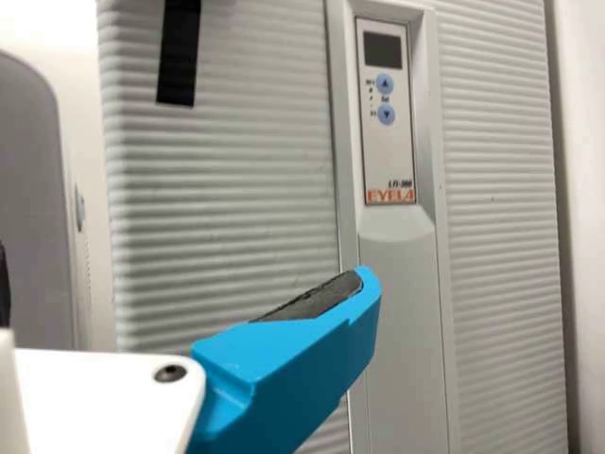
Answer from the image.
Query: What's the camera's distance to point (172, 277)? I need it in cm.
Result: 18.0 cm
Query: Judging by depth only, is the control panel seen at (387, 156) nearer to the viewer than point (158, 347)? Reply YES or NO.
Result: NO
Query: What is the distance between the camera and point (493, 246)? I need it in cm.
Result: 21.8 cm
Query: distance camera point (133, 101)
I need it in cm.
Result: 17.4 cm
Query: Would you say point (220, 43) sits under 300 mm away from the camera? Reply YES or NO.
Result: YES
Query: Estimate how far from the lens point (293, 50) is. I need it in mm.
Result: 193 mm
